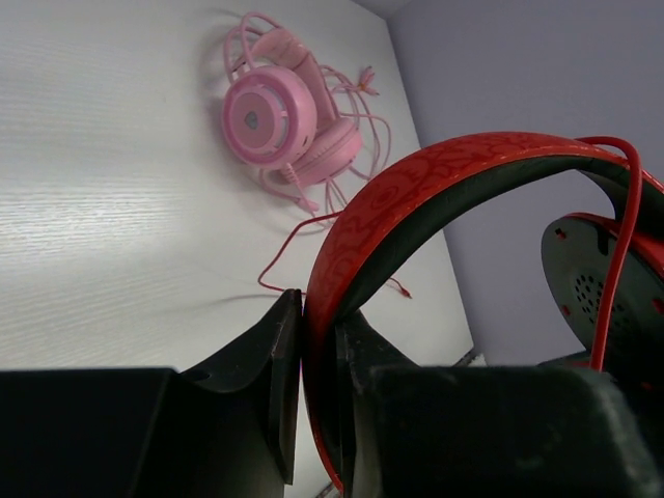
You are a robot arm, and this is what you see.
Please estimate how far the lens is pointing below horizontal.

approximately 39 deg

